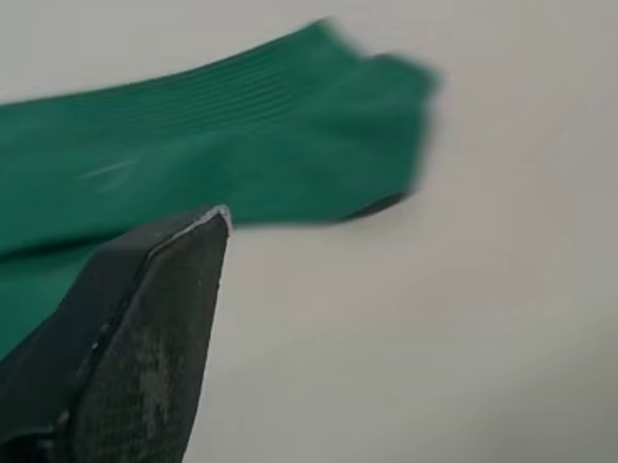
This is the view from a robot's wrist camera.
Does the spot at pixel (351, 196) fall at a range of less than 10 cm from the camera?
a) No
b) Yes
a) No
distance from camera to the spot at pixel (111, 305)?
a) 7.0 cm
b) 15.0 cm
a) 7.0 cm
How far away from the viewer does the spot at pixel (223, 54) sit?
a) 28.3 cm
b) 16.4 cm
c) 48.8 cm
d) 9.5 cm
a) 28.3 cm
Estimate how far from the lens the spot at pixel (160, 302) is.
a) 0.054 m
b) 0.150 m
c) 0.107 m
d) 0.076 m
d) 0.076 m
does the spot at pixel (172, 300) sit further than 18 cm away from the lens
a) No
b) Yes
a) No
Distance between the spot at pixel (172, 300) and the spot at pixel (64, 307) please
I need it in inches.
0.5 in
